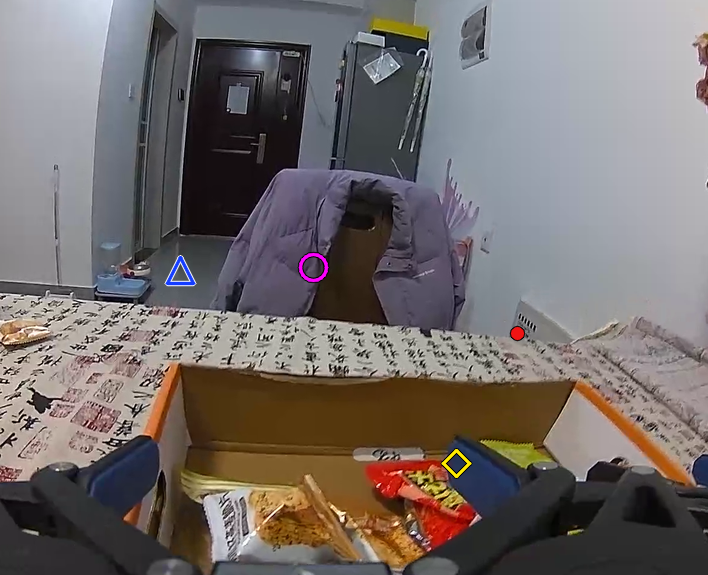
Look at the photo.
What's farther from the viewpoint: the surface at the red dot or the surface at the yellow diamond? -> the surface at the red dot
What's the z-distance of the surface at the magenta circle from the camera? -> 109.9 centimeters
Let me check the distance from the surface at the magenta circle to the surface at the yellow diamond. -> 98.7 centimeters
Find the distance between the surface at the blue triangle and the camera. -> 324.3 centimeters
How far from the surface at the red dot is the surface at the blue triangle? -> 256.8 centimeters
